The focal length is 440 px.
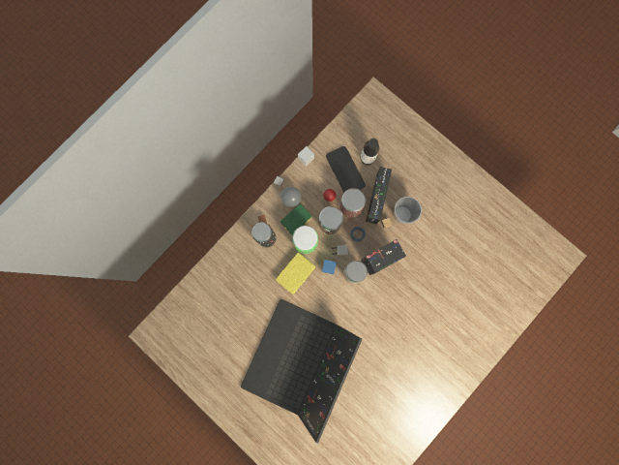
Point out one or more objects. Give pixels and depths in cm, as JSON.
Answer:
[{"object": "laptop", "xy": [302, 364], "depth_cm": 138.6}, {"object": "box", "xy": [378, 195], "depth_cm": 138.3}, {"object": "sponge", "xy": [295, 273], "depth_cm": 140.8}]

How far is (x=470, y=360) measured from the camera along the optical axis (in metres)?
1.394

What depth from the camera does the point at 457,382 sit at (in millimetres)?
1385

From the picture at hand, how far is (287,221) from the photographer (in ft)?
4.709

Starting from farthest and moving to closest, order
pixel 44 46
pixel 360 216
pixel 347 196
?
pixel 44 46, pixel 360 216, pixel 347 196

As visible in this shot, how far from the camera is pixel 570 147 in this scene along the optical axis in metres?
2.105

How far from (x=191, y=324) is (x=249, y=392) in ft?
0.933

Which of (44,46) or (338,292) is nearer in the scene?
(338,292)

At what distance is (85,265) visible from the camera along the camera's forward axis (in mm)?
1526

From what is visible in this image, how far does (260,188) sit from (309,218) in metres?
0.717

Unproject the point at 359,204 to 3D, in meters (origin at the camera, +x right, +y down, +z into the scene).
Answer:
(0.153, -0.084, 1.355)

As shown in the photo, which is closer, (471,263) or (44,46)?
(471,263)

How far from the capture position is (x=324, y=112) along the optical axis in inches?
84.40

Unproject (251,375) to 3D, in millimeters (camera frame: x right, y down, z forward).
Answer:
(-180, 446, 1384)

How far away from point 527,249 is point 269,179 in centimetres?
115.7

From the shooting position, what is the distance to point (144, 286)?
6.686 feet

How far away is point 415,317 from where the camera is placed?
1.415m

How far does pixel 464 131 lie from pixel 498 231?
0.836m
